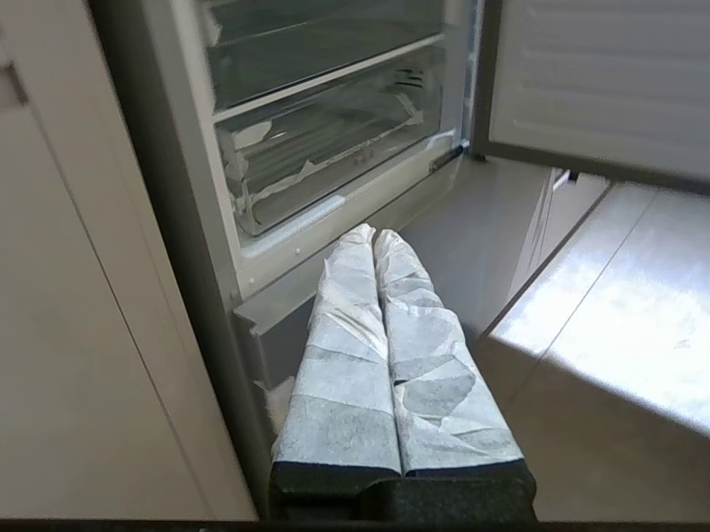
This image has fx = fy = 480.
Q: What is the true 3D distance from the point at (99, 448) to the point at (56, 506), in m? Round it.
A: 0.16
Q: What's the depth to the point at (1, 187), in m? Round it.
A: 0.45
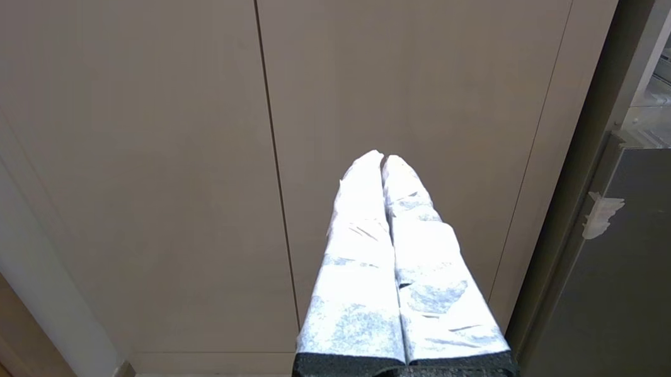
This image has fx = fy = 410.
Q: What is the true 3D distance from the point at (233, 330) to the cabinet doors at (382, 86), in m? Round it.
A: 0.95
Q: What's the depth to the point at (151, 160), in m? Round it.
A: 0.96
